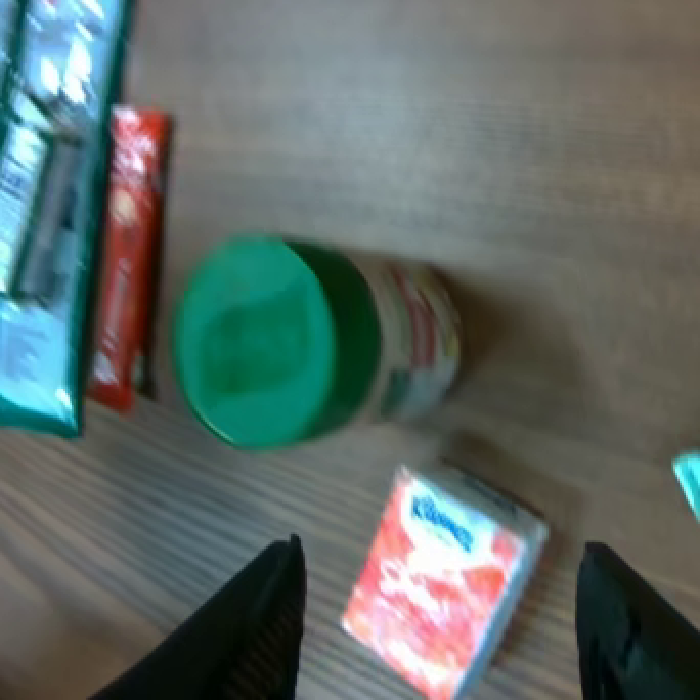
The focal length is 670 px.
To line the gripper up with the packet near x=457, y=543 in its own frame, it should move 0.6 cm right and 9.3 cm down.
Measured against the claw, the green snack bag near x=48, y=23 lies left.
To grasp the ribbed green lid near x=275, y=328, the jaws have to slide left.
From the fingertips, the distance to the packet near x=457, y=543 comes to 14.3 cm.
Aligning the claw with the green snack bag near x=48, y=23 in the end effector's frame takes 21.4 cm left and 7.5 cm up.
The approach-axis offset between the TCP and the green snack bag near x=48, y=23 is 31.9 cm.
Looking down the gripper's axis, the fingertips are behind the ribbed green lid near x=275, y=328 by 10.6 cm.
